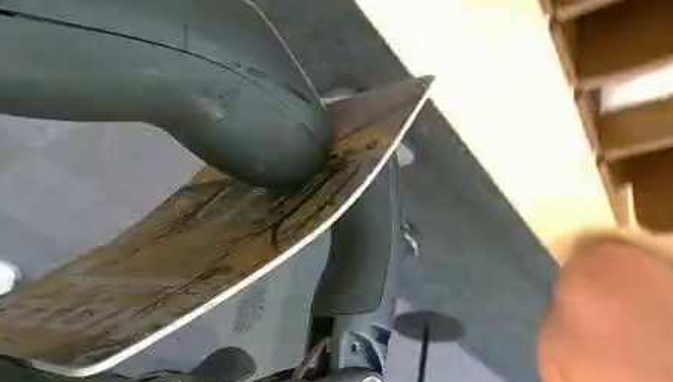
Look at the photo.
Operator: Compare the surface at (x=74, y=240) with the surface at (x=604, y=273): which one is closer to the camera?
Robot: Between the surface at (x=74, y=240) and the surface at (x=604, y=273), the one closer to the camera is the surface at (x=604, y=273).
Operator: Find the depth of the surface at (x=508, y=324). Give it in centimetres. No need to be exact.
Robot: The surface at (x=508, y=324) sits 240 cm from the camera.
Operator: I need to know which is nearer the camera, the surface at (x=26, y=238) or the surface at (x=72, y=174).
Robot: Between the surface at (x=72, y=174) and the surface at (x=26, y=238), the nearer to the camera turns out to be the surface at (x=72, y=174).
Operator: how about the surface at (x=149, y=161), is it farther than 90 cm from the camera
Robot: yes
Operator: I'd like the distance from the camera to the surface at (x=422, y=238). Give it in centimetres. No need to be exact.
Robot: The surface at (x=422, y=238) sits 198 cm from the camera.
